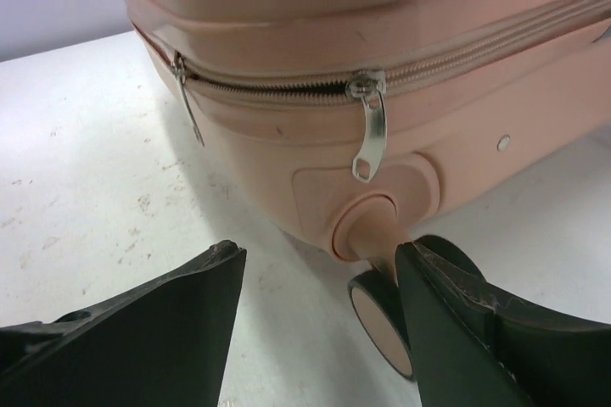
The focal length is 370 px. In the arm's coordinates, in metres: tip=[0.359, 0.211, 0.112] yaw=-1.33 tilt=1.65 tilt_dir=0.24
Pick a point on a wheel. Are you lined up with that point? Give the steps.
Wheel: at (372, 290)
Going straight down, the gripper lands at: (332, 354)
Gap right in the image ≈ 0.023 m
Gap up in the image ≈ 0.003 m
Image right, in the arm's axes = (cos(yaw), sin(yaw)) = (cos(-1.33), sin(-1.33)) = (0.238, -0.971)
Image up, in the arm's axes = (-sin(yaw), cos(yaw)) = (0.971, 0.238)
Move = gap right × image right + gap up × image up = 0.023 × (0.238, -0.971) + 0.003 × (0.971, 0.238) = (0.008, -0.022) m
Target = tip + move = (0.359, 0.211) + (0.008, -0.022) = (0.367, 0.189) m
Distance to move = √(0.008² + (-0.022)²) = 0.023 m
Lined up (within 0.02 m)? 0.023 ≥ 0.02, so no
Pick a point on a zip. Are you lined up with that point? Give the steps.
Zip: at (335, 89)
Going straight down, the gripper lands at: (332, 354)
Gap right in the image ≈ 0.010 m
Gap up in the image ≈ 0.036 m
Image right, in the arm's axes = (cos(yaw), sin(yaw)) = (cos(-1.33), sin(-1.33)) = (0.238, -0.971)
Image up, in the arm's axes = (-sin(yaw), cos(yaw)) = (0.971, 0.238)
Move = gap right × image right + gap up × image up = 0.010 × (0.238, -0.971) + 0.036 × (0.971, 0.238) = (0.037, -0.001) m
Target = tip + move = (0.359, 0.211) + (0.037, -0.001) = (0.396, 0.210) m
Distance to move = √(0.037² + (-0.001)²) = 0.037 m
Lined up (within 0.02 m)? 0.037 ≥ 0.02, so no
